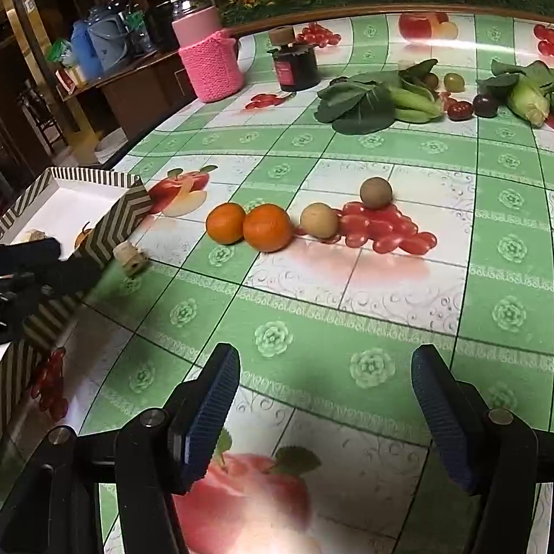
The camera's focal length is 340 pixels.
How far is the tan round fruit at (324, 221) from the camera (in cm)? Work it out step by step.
Physical span ≈ 2.5 cm
Opposite edges: (301, 214), (338, 226)
Apparent span = √((338 - 301)² + (226 - 214)²) = 39 px
Depth = focal length × physical span / apparent span = 340 × 2.5 / 39 = 21.8 cm
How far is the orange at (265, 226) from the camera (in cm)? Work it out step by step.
Physical span ≈ 3.3 cm
Opposite edges: (250, 211), (285, 246)
Apparent span = √((285 - 250)² + (246 - 211)²) = 49 px
Depth = focal length × physical span / apparent span = 340 × 3.3 / 49 = 22.9 cm
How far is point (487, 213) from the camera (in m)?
0.217
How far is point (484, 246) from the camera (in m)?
0.199
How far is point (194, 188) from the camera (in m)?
0.304
